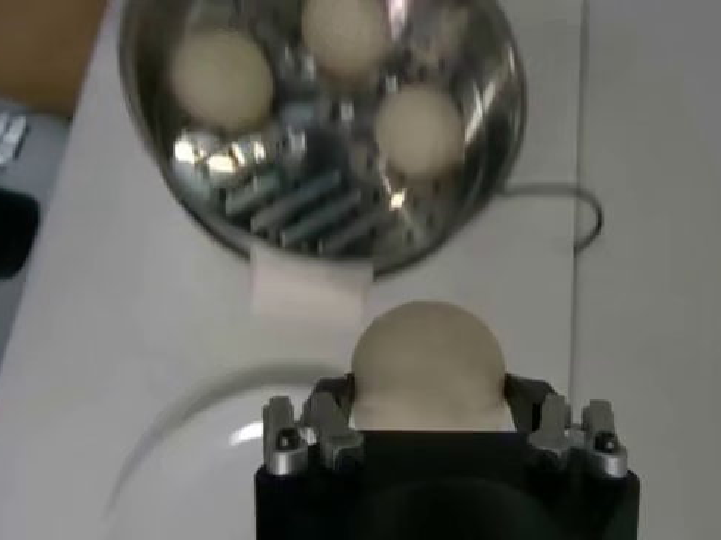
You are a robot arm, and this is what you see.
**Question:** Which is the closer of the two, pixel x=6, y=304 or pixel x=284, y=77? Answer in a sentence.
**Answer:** Between pixel x=6, y=304 and pixel x=284, y=77, the one closer to the camera is pixel x=284, y=77.

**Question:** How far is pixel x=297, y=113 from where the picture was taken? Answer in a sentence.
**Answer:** The depth of pixel x=297, y=113 is 41.6 centimetres.

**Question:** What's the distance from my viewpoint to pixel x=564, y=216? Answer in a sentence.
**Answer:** The z-distance from the camera to pixel x=564, y=216 is 59.6 centimetres.

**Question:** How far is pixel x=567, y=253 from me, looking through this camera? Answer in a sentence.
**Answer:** The photo places pixel x=567, y=253 at a depth of 58.6 centimetres.

